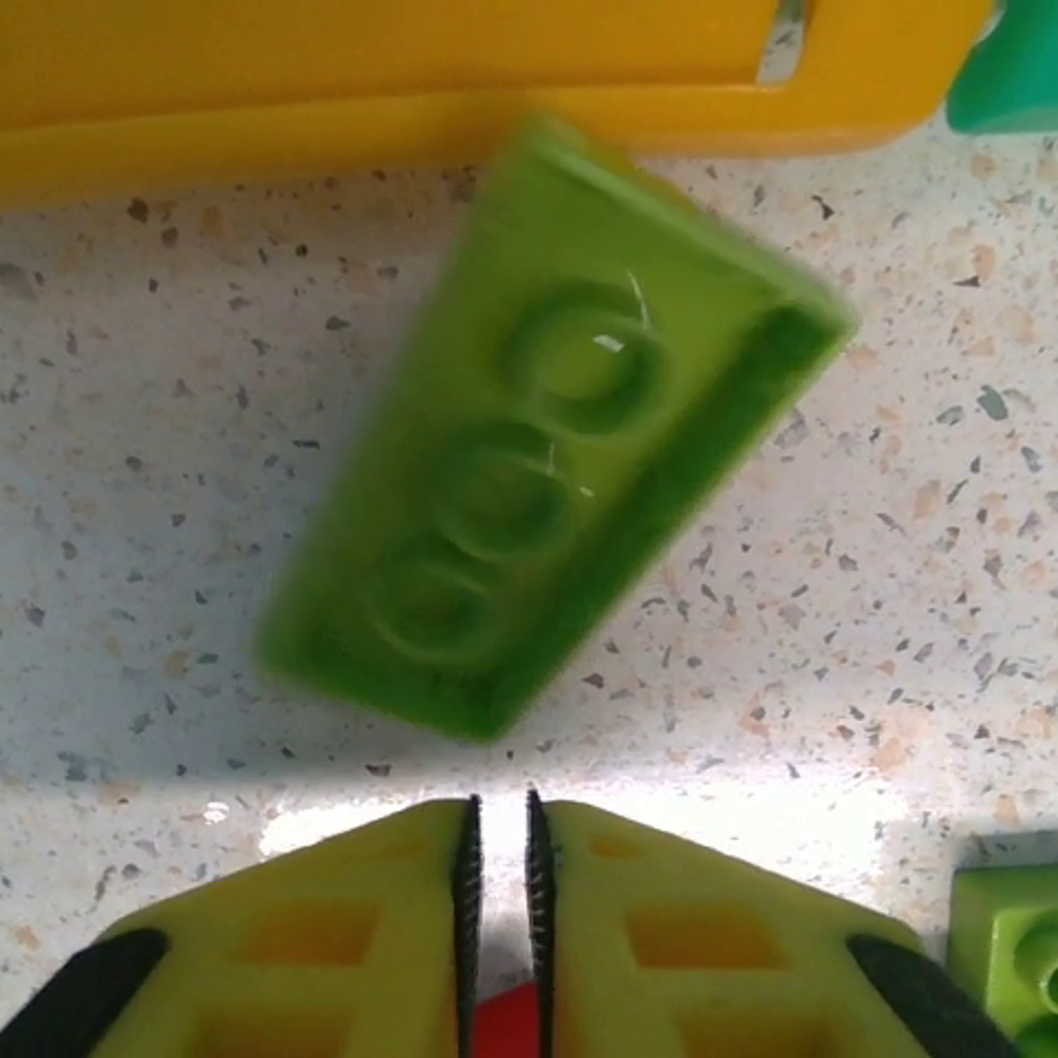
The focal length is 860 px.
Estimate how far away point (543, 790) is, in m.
0.116
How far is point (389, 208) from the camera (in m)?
0.102
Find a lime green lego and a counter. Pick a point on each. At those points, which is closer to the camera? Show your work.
Lime green lego: pixel (549, 430), depth: about 8.5 cm
Counter: pixel (54, 552), depth: about 10.6 cm
Compare the depths: 8.5 < 10.6
Answer: lime green lego
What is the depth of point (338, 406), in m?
0.106
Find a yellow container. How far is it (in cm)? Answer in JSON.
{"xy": [232, 89], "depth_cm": 6.9}
